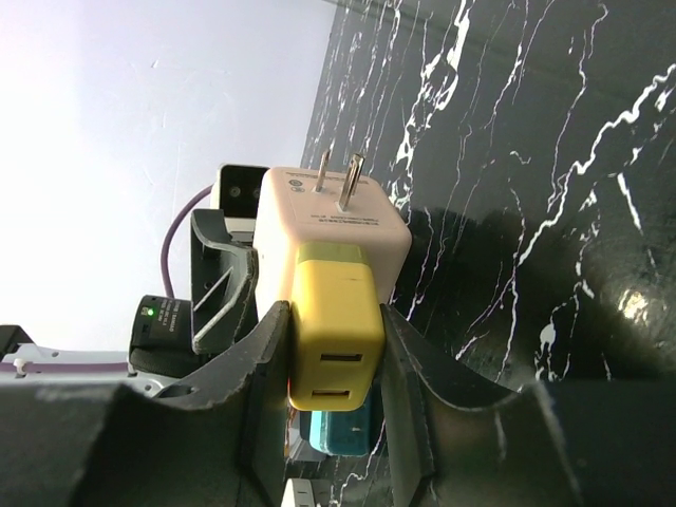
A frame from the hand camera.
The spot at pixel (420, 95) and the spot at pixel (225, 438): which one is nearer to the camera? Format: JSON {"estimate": "spot at pixel (225, 438)"}
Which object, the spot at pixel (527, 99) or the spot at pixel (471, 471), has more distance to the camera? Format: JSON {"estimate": "spot at pixel (527, 99)"}
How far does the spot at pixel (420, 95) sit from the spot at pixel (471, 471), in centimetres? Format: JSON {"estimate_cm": 24.3}
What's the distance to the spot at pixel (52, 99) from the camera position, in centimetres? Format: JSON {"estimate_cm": 67.7}
